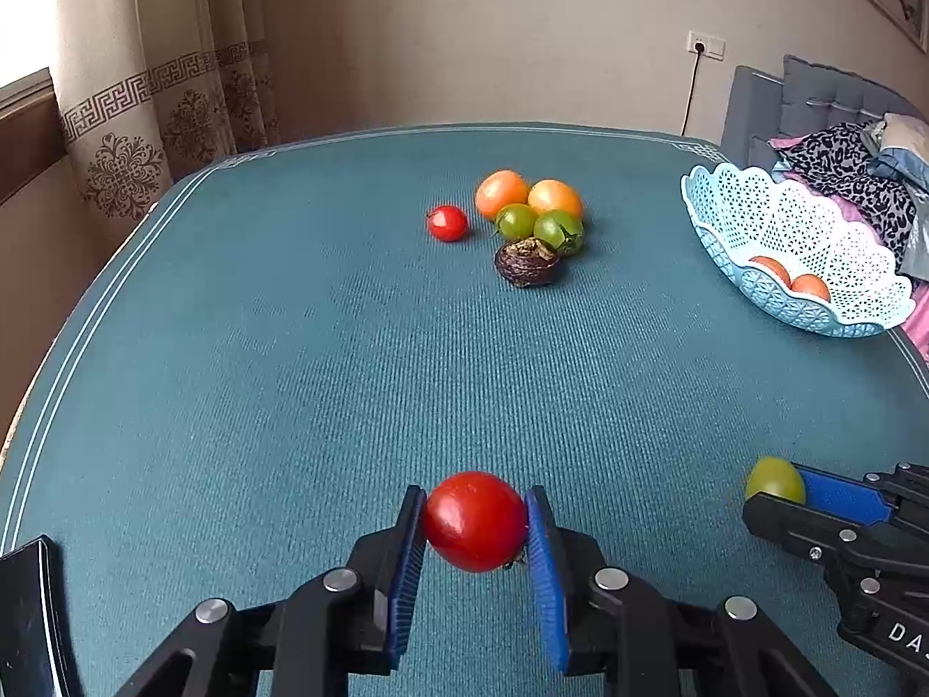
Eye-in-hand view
<question>Suppose the green tomato at (773, 475) was accidentally set down in the small red tomato at (447, 223)'s spot. To return it, should it go right or left in this view?
1. right
2. left</question>
<answer>1</answer>
<question>Shove the green tomato at (773, 475) away from the red cherry tomato at (474, 519): does it go right or left in this picture?
1. left
2. right</question>
<answer>2</answer>
<question>If y increases upward from the bottom of the image, is the y of the small red tomato at (447, 223) minus the y of the red cherry tomato at (474, 519) positive or negative?
1. negative
2. positive</question>
<answer>2</answer>
<question>Does the green tomato at (773, 475) fail to be farther from the camera than the small red tomato at (447, 223)?
1. yes
2. no</question>
<answer>1</answer>
